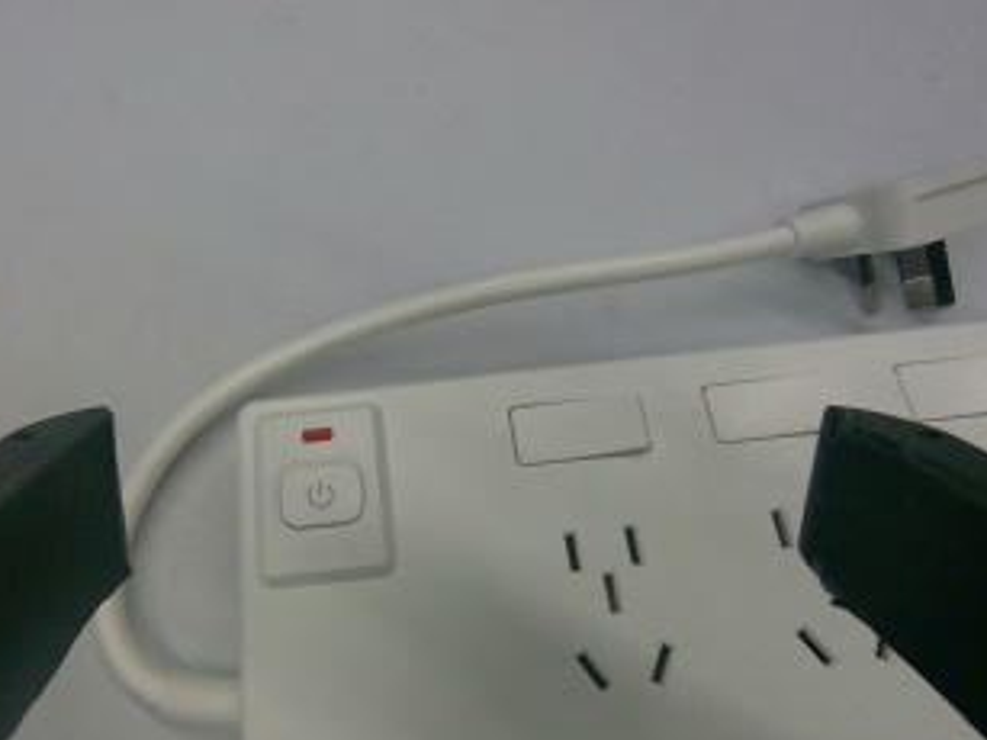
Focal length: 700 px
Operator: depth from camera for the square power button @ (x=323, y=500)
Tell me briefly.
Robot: The square power button @ (x=323, y=500) appears at a camera distance of 6.0 in.
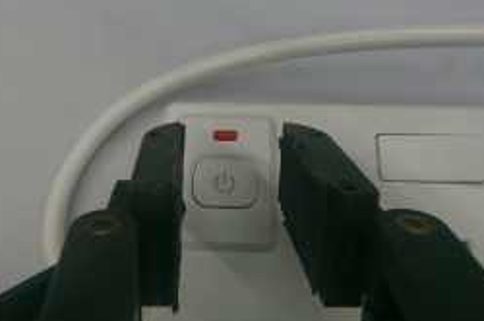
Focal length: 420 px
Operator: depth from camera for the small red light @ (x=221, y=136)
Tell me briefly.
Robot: The small red light @ (x=221, y=136) appears at a camera distance of 4.8 in.
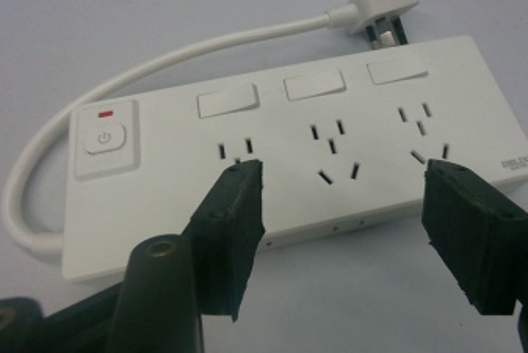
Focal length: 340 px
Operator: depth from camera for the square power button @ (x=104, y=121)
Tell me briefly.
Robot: The square power button @ (x=104, y=121) appears at a camera distance of 6.4 in.
